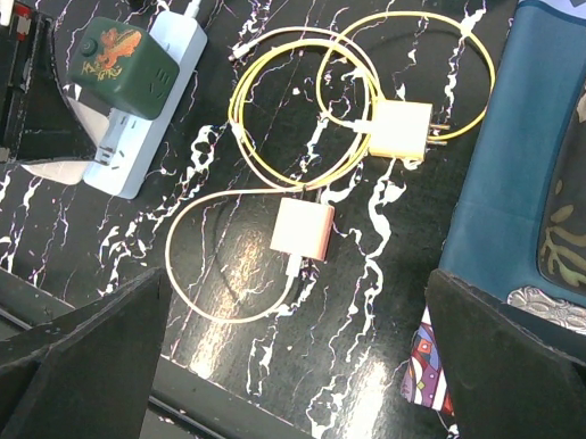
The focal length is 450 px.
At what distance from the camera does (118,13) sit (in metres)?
0.46

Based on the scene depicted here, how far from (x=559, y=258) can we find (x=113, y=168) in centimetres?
35.9

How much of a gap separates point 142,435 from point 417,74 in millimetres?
379

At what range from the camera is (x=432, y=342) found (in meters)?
0.32

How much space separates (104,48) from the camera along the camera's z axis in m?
0.34

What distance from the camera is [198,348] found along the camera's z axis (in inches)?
14.80

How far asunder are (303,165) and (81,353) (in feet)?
0.99

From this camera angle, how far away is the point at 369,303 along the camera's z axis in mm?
347

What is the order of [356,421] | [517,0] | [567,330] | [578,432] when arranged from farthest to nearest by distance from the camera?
1. [517,0]
2. [356,421]
3. [567,330]
4. [578,432]

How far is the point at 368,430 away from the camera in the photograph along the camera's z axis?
13.08 inches

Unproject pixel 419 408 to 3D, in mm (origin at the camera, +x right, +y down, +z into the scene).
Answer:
(94, 140, 326)

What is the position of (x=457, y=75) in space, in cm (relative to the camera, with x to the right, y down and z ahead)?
(13.5, -11.7, 35.9)

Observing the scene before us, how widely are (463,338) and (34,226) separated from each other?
44.0cm

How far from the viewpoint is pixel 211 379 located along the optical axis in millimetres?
368

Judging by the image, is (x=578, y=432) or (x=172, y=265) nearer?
(x=578, y=432)

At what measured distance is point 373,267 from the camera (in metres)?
0.35

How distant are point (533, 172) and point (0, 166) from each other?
1.635 feet

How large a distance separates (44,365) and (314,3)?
39.7 cm

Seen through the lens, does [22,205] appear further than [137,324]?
Yes

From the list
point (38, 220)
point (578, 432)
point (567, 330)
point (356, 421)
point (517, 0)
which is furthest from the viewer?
point (38, 220)

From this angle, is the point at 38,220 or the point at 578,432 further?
the point at 38,220

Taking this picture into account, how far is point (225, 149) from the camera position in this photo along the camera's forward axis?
1.312 ft

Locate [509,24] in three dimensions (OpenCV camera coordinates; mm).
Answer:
(176, -159, 356)
